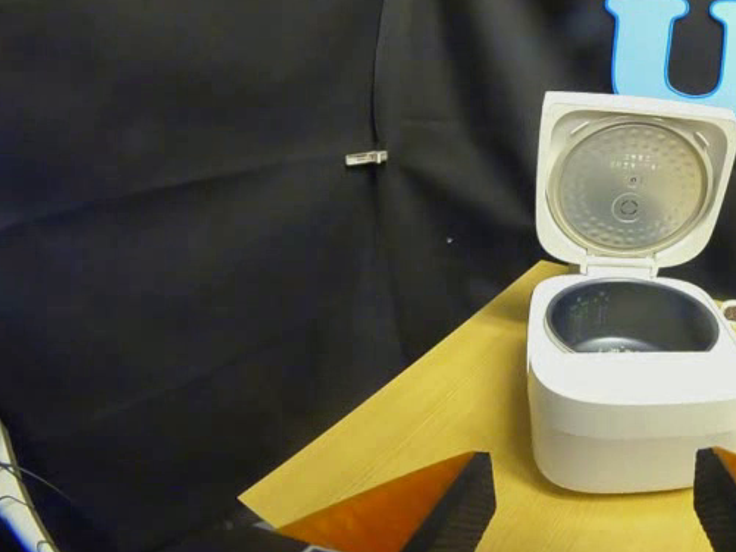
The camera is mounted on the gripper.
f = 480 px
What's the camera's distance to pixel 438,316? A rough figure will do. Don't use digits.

One hundred eighteen centimetres

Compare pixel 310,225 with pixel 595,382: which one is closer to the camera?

Pixel 595,382

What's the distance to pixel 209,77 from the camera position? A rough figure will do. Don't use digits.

Seventy-three centimetres

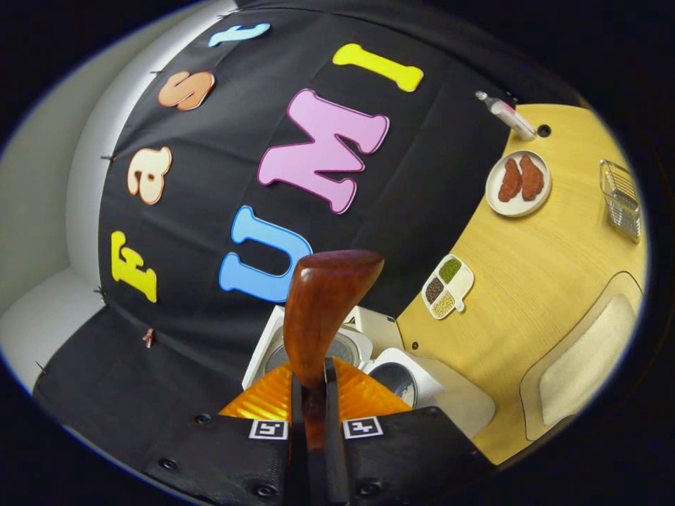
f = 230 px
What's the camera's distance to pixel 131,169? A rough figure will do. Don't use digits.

Fifty-seven centimetres

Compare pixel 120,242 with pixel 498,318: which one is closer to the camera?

Pixel 498,318

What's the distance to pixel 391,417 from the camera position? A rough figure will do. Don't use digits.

Six centimetres

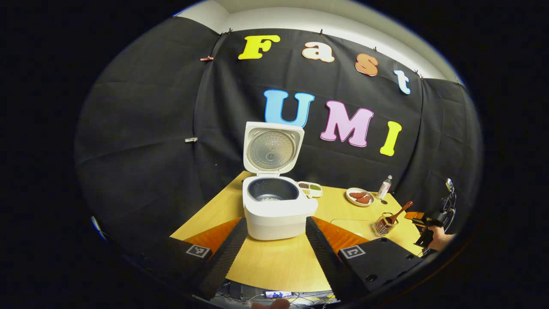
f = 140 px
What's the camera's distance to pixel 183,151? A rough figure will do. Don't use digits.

Eighty centimetres

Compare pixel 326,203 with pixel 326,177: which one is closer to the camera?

Pixel 326,203

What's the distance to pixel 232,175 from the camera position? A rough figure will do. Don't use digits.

One hundred four centimetres

